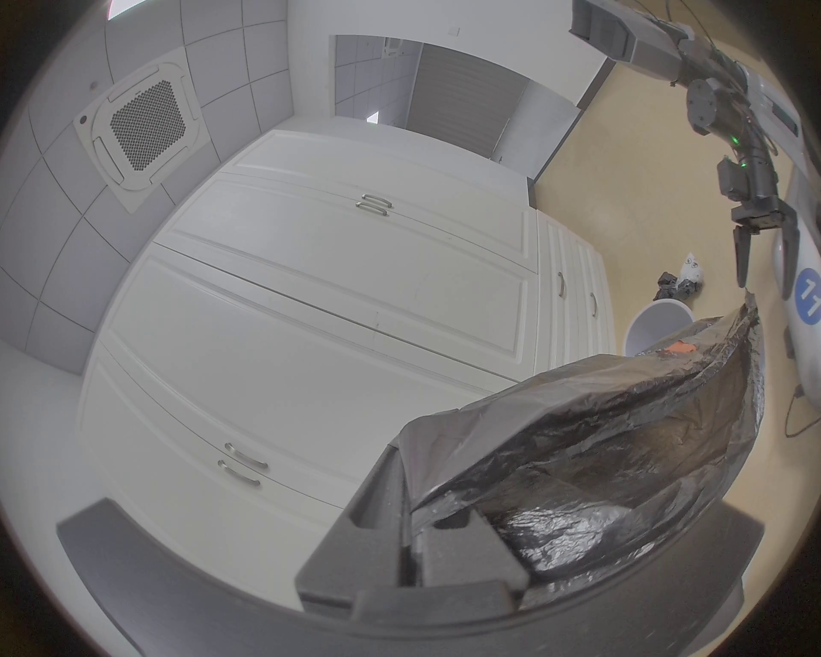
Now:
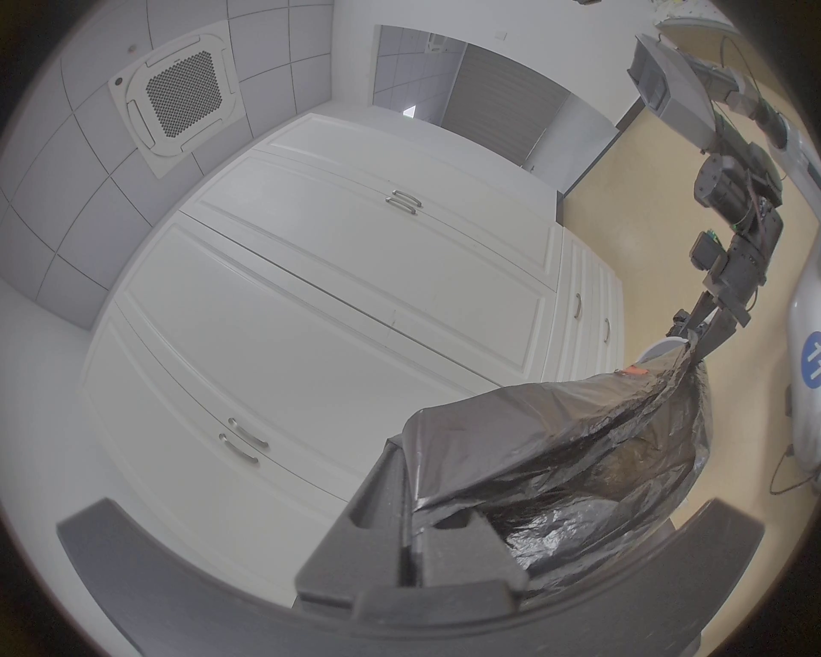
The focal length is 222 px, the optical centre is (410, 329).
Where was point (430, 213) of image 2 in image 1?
[401, 212]
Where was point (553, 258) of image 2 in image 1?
[531, 242]
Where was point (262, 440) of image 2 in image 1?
[262, 461]
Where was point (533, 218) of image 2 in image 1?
[505, 205]
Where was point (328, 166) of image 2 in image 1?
[295, 179]
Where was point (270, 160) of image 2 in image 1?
[237, 181]
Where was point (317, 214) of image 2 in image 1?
[290, 227]
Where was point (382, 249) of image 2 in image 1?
[357, 254]
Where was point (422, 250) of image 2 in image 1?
[398, 250]
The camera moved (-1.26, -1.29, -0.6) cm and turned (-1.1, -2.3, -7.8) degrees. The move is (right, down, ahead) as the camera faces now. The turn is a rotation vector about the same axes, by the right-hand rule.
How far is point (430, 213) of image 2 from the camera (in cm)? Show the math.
In image 1: (401, 212)
Lens distortion: too large to triangulate
Estimated depth ≈ 67.2 cm
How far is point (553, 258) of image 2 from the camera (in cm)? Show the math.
In image 1: (531, 242)
Lens distortion: too large to triangulate
Estimated depth ≈ 73.4 cm
